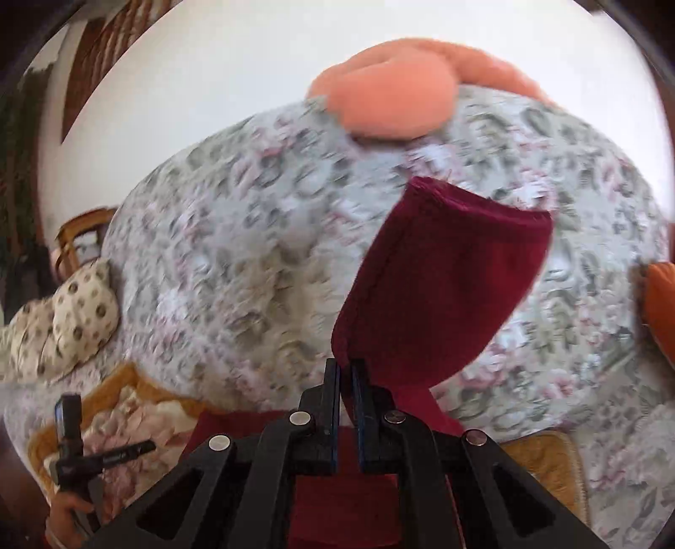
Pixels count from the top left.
Operator: From the camera's viewpoint, is point column 373, row 401 closer in than point column 275, row 171? Return a boolean.
Robot: True
Operator: From the camera's viewpoint, is point column 215, row 443 closer in than point column 253, row 214? Return a boolean.
Robot: True
Operator: From the camera's viewpoint, is point column 461, row 171 closer in than point column 212, row 447? Return a boolean.
Robot: False
Operator: Is distance camera to point column 158, row 466 smaller than 30 inches? Return a boolean.
Robot: True
Operator: what is distance between point column 212, row 447 and point column 158, row 466
Measure in inches. Roughly is fine. Leave out the unit.
Robot: 18
